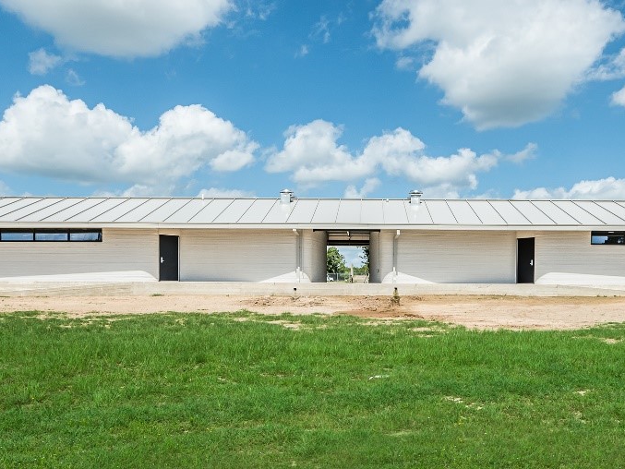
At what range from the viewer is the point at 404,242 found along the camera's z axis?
21240 mm

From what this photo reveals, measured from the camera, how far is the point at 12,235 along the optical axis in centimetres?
2173

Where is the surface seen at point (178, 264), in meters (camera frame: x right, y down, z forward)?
(-4.37, 0.99, 21.98)

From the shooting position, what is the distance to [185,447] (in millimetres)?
4614

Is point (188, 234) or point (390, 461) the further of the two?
point (188, 234)

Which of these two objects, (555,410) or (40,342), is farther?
(40,342)

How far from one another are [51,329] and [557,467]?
869 centimetres

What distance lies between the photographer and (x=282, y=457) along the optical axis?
14.4ft

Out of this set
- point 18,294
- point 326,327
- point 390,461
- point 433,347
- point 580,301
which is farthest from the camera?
point 18,294

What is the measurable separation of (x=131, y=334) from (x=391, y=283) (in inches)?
468

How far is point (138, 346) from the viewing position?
8.46 m

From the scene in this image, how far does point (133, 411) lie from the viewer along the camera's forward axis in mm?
5500

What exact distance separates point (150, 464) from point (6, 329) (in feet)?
24.5

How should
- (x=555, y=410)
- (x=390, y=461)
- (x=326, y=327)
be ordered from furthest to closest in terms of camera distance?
(x=326, y=327), (x=555, y=410), (x=390, y=461)

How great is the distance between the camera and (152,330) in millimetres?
10443

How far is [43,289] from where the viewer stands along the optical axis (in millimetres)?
20581

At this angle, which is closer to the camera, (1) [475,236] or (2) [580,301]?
(2) [580,301]

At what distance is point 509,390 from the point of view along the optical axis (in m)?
6.06

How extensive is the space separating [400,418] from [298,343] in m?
3.50

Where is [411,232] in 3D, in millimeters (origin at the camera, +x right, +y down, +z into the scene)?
(3205, -72, 21088)

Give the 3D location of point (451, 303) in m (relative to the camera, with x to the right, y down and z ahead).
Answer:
(3.52, 1.73, 16.41)

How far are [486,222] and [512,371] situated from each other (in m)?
15.0

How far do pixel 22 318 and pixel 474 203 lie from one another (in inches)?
679
